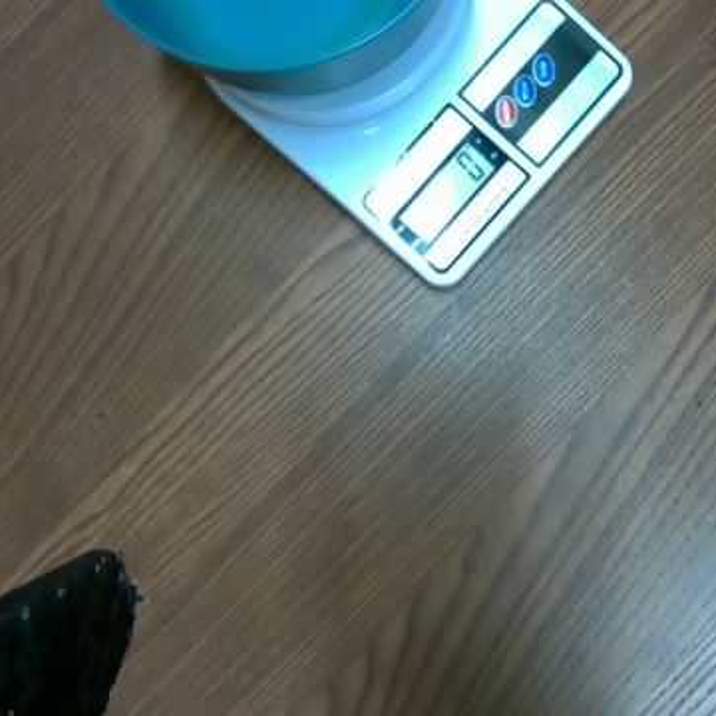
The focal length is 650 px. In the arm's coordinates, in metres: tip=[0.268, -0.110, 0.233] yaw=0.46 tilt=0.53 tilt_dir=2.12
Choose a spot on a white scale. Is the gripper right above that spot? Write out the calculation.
White scale: pixel (432, 146)
Where the gripper would land: (468, 459)
Gap right in the picture: about -0.018 m
Gap up in the picture: about 0.157 m
Picture right, in the arm's axes = (cos(yaw), sin(yaw)) = (cos(0.46), sin(0.46)) = (0.896, 0.444)
Picture up, in the arm's axes = (-sin(yaw), cos(yaw)) = (-0.444, 0.896)
Move = gap right * picture right + gap up * picture up = -0.018 * (0.896, 0.444) + 0.157 * (-0.444, 0.896) = (-0.086, 0.133) m
New position = tip + move = (0.268, -0.110) + (-0.086, 0.133) = (0.182, 0.023) m
Length of the move = sqrt((-0.086)^2 + 0.133^2) = 0.158 m
Lined up (within 0.02 m)? 0.158 >= 0.02, so no
